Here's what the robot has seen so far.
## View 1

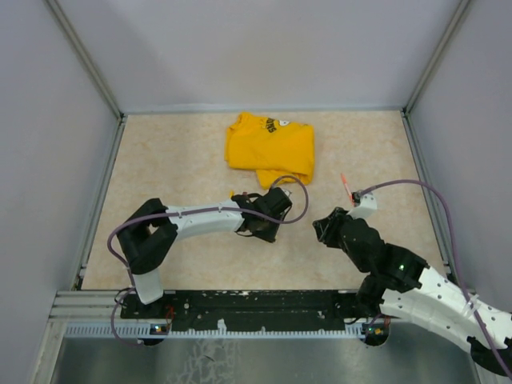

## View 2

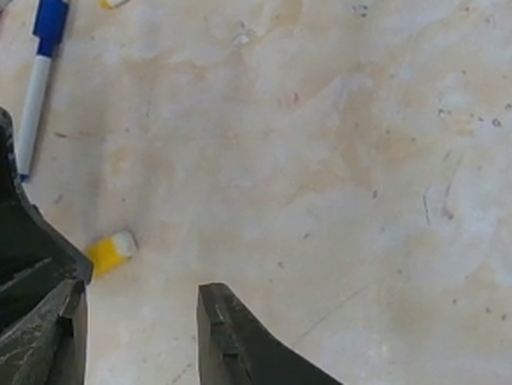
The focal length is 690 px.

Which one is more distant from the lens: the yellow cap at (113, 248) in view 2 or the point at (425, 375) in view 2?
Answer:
The yellow cap at (113, 248) in view 2.
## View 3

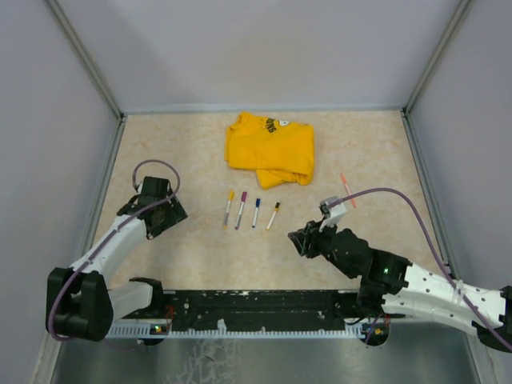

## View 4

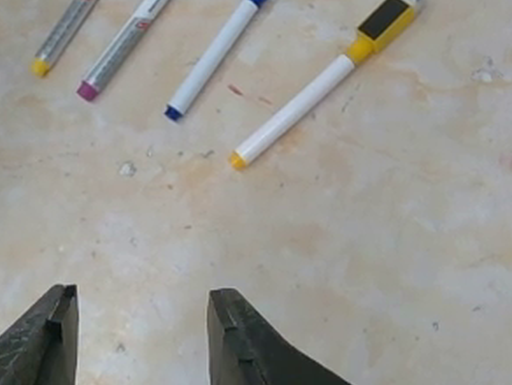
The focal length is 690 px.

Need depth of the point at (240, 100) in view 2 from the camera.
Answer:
0.330 m.
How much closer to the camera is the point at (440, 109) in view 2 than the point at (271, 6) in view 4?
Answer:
0.060 m.
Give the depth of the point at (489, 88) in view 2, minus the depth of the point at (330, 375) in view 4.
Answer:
0.191 m.
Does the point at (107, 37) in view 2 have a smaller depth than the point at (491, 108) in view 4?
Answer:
No.
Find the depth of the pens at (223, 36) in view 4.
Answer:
0.347 m.
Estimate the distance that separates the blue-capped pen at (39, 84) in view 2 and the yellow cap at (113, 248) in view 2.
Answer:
0.105 m.
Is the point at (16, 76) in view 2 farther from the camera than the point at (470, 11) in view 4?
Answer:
Yes.
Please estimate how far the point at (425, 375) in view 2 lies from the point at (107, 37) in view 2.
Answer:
0.230 m.
